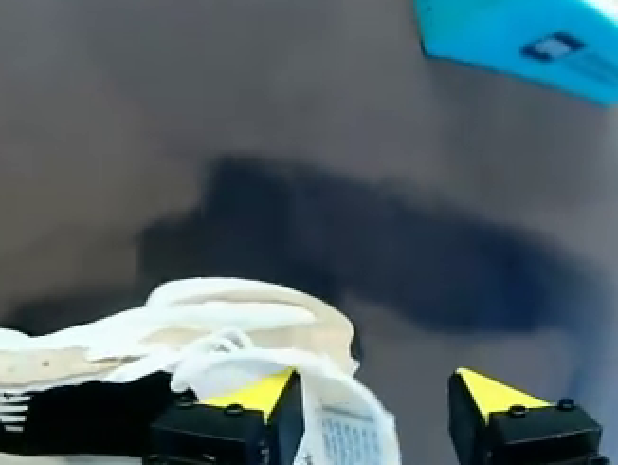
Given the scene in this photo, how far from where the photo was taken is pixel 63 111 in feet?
0.72

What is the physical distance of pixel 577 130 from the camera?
0.41 meters

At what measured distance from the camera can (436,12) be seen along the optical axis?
295 mm

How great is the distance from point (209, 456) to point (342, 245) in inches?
8.52

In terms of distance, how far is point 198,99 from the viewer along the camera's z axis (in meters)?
0.25

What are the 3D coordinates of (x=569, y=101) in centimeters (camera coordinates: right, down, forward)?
(32.2, -16.8, 40.5)

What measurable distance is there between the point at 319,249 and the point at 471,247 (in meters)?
0.14

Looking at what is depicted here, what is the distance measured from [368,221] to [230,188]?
10.3 centimetres

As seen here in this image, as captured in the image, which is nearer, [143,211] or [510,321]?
[143,211]

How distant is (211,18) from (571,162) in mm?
415

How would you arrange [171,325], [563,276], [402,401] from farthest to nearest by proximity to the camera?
[563,276] > [402,401] > [171,325]

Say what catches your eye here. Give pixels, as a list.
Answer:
- tongue (347, 456)

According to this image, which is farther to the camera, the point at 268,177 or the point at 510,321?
the point at 510,321

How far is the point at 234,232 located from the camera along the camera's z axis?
25.6 cm

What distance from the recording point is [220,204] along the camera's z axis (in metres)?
0.26

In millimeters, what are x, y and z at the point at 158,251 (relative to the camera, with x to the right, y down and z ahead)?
(-95, 12, 238)

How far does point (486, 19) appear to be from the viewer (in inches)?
10.01

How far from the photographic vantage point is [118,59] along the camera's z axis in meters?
0.23
